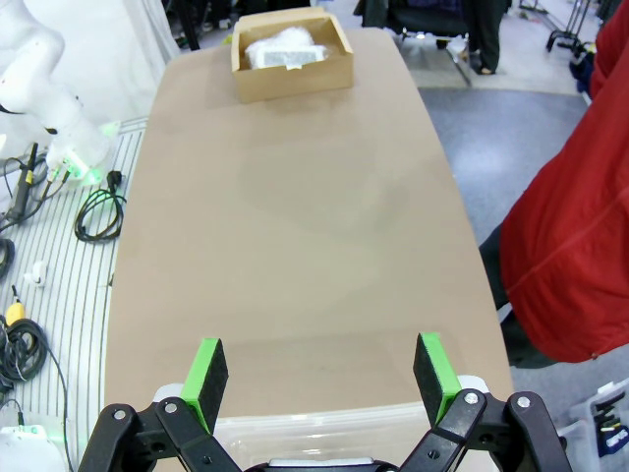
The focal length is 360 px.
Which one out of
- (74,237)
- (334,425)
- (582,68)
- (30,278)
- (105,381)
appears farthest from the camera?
(582,68)

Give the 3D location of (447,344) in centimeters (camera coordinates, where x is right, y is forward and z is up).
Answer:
(18.3, 45.7, -13.9)

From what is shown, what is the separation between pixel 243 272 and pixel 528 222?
49.3 centimetres

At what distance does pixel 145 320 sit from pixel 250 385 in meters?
0.196

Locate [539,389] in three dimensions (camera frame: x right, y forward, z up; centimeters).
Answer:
(93.7, 120.1, -60.9)

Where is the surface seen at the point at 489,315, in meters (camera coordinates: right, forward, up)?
(0.255, 0.471, -0.103)

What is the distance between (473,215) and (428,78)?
1.072 meters

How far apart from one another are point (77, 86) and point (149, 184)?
1.616 meters

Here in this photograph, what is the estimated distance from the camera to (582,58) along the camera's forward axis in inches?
80.54

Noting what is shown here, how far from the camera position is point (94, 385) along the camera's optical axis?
0.580 m

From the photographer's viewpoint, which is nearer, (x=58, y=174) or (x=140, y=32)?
(x=58, y=174)

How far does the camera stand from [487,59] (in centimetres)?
201.2

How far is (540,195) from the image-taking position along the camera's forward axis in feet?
1.730

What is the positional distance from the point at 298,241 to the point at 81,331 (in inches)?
20.44

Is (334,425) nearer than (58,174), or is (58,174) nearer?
(334,425)

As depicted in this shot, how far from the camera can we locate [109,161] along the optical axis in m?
0.853

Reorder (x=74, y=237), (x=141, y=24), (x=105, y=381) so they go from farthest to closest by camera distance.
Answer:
(x=141, y=24) → (x=74, y=237) → (x=105, y=381)

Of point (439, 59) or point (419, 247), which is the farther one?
point (439, 59)

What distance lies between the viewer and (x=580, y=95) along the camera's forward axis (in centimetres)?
202.5

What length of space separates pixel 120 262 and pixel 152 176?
0.184 m

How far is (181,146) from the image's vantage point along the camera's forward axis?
670 mm

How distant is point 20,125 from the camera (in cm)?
146.7

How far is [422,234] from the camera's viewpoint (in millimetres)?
541
